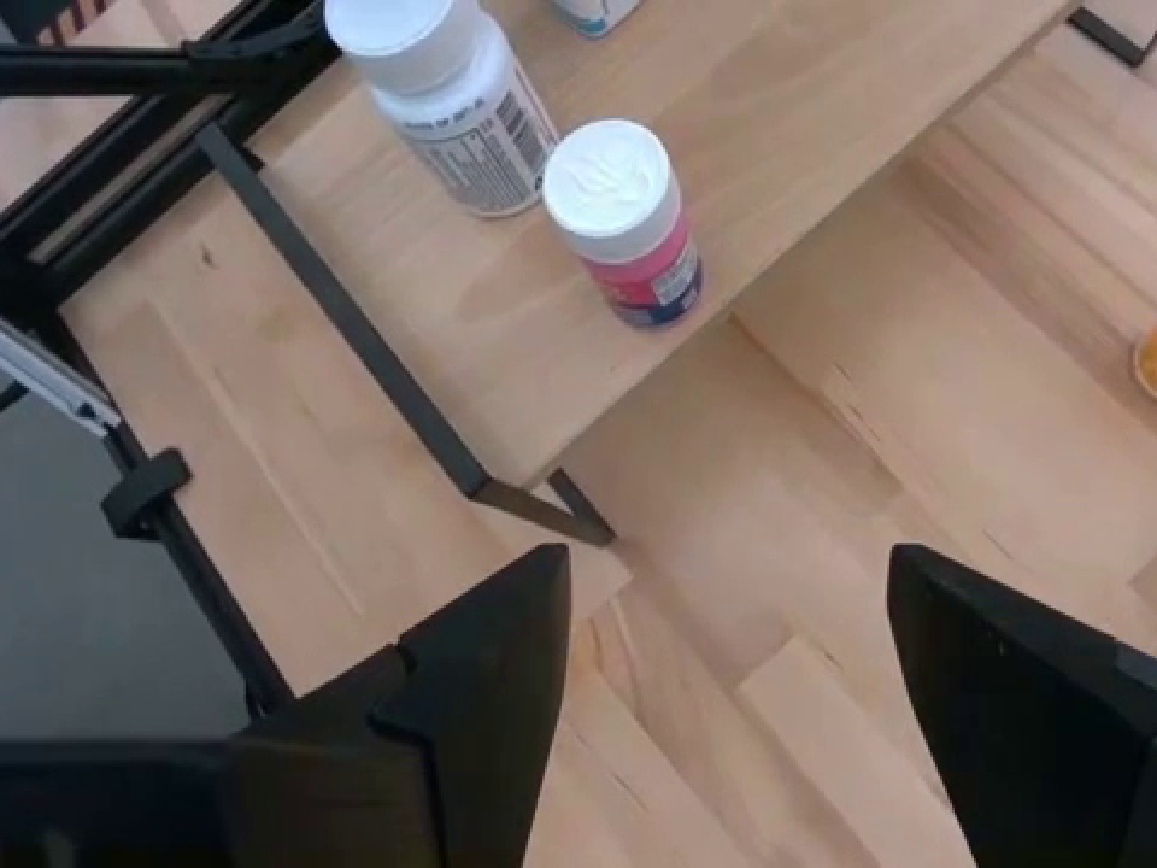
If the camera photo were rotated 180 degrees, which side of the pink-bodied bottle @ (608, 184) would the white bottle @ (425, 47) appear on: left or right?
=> Right
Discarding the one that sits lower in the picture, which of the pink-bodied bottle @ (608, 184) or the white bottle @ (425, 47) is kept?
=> The white bottle
